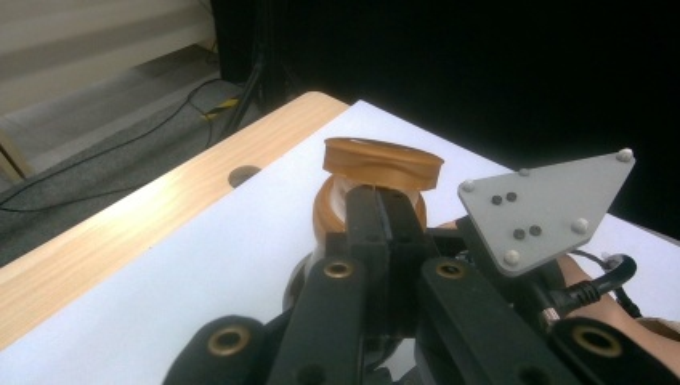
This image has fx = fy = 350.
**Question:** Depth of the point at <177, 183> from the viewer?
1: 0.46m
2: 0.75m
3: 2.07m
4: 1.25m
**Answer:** 1

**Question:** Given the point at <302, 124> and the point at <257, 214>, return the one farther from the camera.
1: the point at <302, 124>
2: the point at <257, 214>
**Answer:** 1

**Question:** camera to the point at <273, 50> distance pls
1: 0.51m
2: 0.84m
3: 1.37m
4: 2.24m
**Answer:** 3

